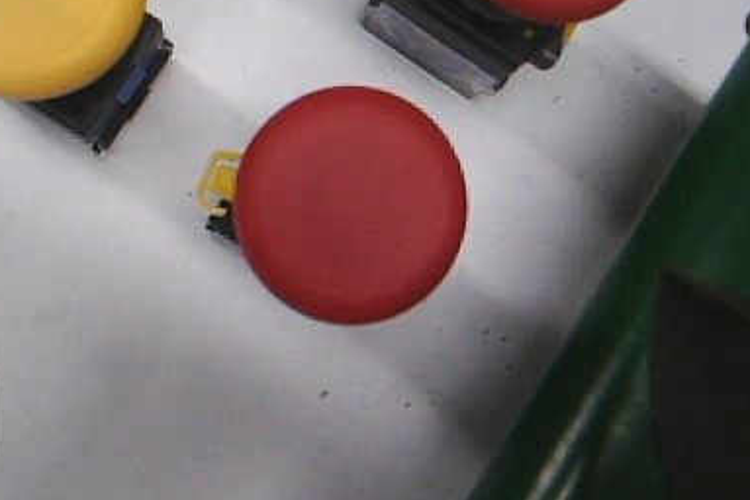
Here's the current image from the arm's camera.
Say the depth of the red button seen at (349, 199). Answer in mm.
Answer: 154 millimetres
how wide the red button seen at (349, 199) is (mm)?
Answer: 38 millimetres
